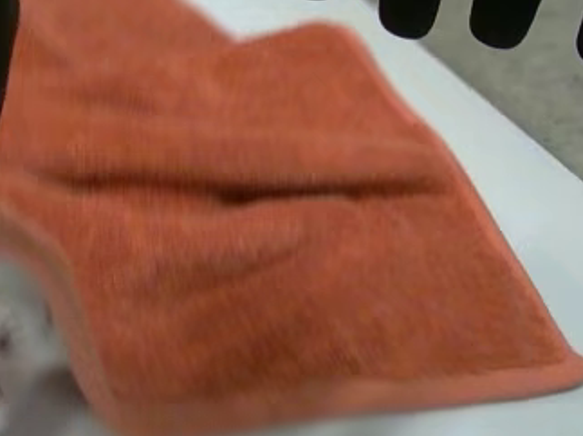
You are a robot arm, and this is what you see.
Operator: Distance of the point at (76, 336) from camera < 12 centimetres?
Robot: no
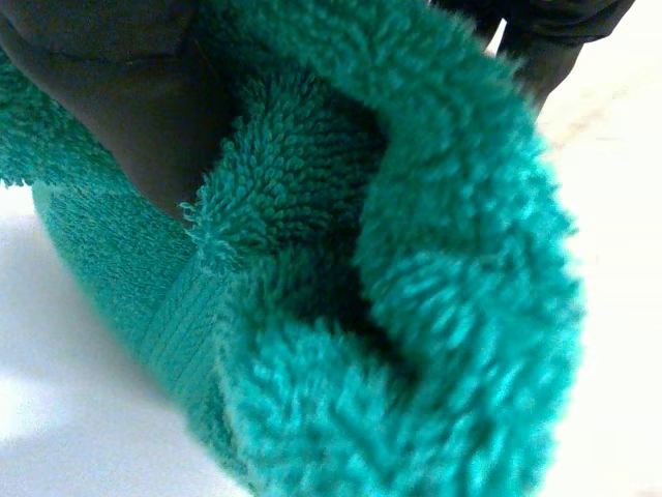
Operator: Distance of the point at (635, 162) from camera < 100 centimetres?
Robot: yes
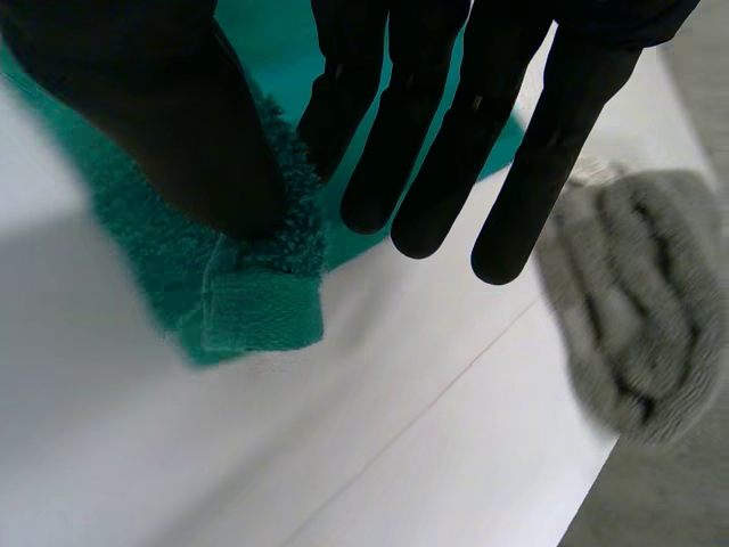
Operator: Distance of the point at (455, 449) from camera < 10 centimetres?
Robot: no
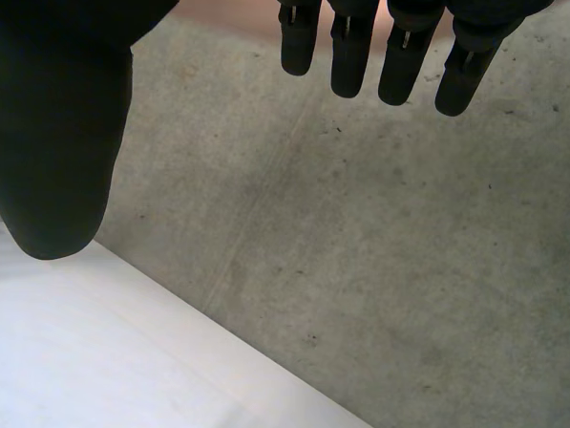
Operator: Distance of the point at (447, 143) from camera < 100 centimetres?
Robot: yes
